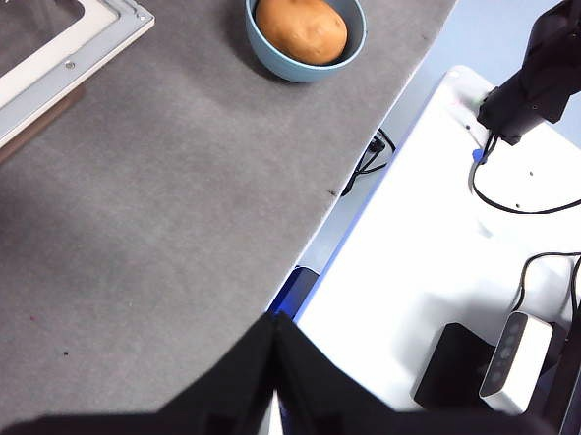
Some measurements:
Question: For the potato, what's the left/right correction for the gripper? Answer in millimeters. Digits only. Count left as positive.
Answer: -27

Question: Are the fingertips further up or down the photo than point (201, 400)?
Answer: up

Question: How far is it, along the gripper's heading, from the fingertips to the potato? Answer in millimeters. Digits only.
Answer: 348

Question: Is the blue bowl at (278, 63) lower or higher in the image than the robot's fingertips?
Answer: higher

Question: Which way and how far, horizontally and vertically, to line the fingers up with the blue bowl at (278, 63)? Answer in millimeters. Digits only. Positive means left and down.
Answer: [-3, -76]

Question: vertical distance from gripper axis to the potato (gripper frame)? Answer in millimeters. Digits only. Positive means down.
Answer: -105

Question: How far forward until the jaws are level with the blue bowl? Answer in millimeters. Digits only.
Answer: 343

